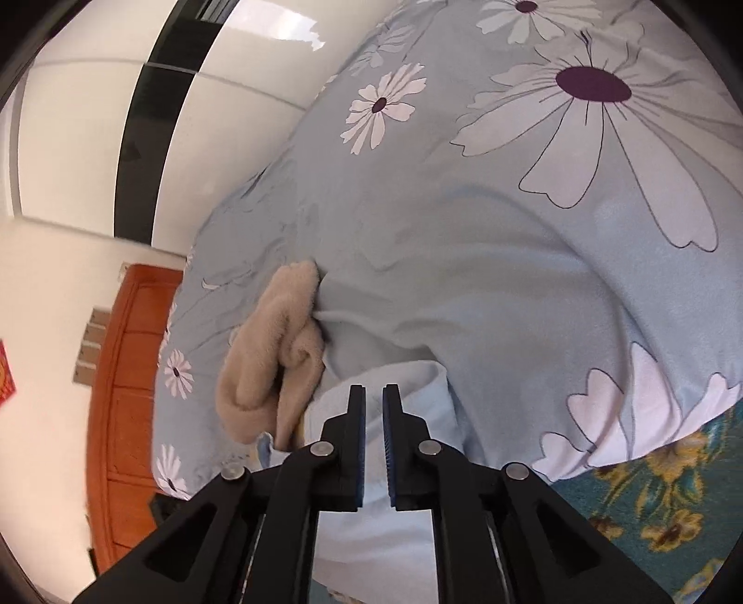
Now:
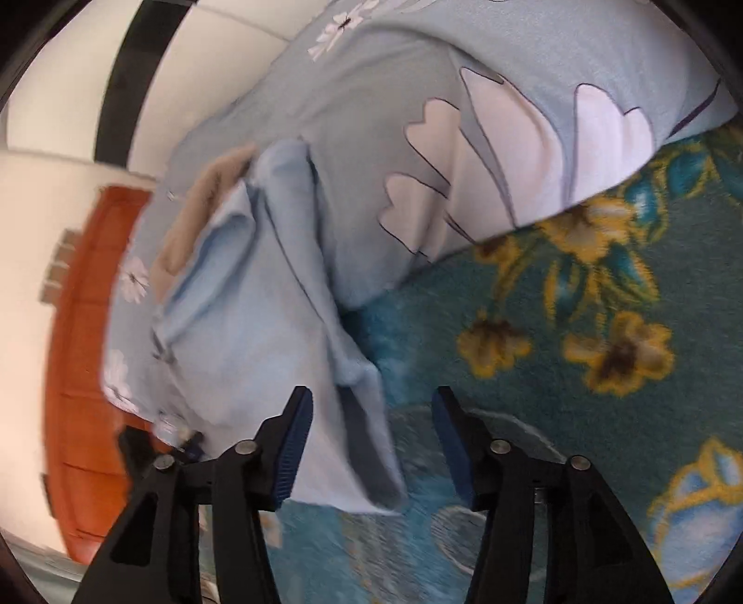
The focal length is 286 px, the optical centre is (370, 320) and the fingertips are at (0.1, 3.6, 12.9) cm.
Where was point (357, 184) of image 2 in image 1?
[513, 434]
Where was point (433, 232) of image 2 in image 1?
[573, 471]
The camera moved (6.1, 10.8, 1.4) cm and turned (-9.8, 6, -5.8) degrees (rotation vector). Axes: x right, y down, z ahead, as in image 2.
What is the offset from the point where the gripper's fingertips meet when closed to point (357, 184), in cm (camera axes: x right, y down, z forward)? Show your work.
Same point in image 1: (513, 434)
Lens distortion: too large to triangulate
Depth by eye: about 12.7 cm
Right of the camera: about -0.6 cm
Down from the camera: about -6.6 cm
Offset = (right, down, depth) - fingertips = (-0.6, -6.6, 12.7) - (0.1, 3.6, 12.9) = (-0.7, -10.2, -0.2) cm
If I closed now, would that point be between the fingertips? no
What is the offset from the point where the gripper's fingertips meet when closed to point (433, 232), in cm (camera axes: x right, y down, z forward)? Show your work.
Same point in image 1: (573, 471)
Lens distortion: too large to triangulate
Depth by eye: about 11.7 cm
Right of the camera: about 2.7 cm
Down from the camera: about -3.8 cm
Offset = (right, down, depth) - fingertips = (2.7, -3.8, 11.7) - (0.1, 3.6, 12.9) = (2.6, -7.4, -1.2) cm
If I closed now, would that point be between the fingertips? no
